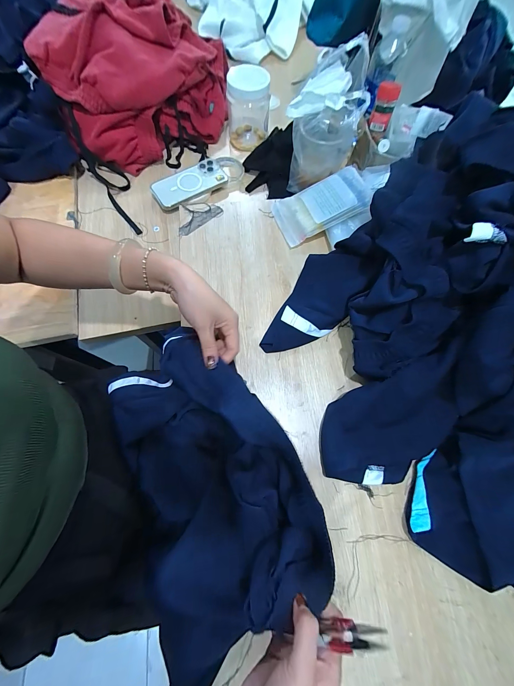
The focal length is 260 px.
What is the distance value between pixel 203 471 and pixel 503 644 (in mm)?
419

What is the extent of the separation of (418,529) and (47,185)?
0.926 m

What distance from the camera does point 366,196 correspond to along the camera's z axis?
0.466 meters

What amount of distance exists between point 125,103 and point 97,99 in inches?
2.01

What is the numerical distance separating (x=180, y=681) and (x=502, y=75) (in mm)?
1270

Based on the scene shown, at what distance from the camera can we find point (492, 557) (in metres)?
0.323

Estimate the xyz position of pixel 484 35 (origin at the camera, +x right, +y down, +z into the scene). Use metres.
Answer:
(0.492, -0.665, 0.557)

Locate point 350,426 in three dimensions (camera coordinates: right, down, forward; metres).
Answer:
(0.135, 0.121, 0.374)

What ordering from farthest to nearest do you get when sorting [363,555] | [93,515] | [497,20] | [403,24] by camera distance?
[497,20] > [403,24] > [363,555] > [93,515]

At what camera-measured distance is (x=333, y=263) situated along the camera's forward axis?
1.390ft

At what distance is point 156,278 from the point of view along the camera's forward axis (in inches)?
12.34

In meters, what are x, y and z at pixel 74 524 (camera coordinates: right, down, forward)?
(-0.208, 0.207, 0.294)

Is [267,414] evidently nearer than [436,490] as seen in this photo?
Yes

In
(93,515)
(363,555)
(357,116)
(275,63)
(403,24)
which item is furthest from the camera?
(275,63)

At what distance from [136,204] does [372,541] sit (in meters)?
0.731

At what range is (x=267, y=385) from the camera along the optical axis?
0.415 meters

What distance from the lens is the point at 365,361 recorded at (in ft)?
1.205

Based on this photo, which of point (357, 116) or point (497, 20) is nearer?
point (357, 116)

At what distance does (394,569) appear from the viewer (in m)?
0.336

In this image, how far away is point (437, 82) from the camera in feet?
1.897

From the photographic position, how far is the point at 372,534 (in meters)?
0.349

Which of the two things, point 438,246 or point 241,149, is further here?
point 241,149

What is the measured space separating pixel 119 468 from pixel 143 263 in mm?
264
